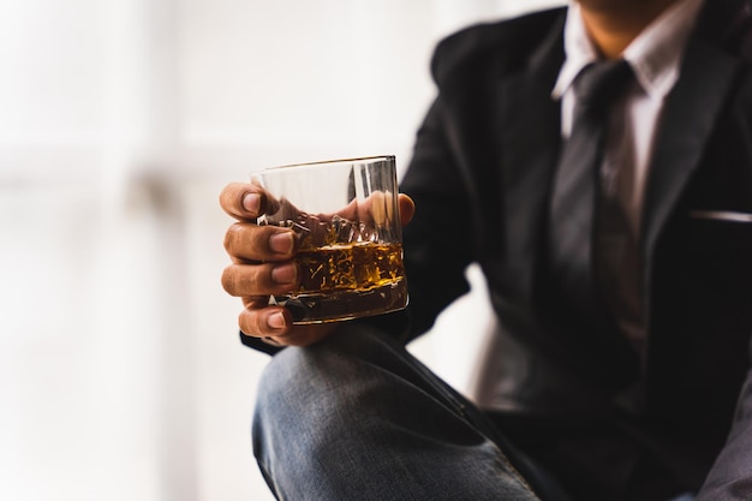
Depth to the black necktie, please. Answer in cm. Roughly 102.7 centimeters.
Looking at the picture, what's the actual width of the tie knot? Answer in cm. Roughly 3.2 centimeters.
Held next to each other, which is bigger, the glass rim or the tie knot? The glass rim.
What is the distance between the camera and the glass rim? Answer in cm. Roughly 80.0 centimeters.
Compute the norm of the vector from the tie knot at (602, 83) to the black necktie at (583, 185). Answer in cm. Roughly 8.1 centimeters.
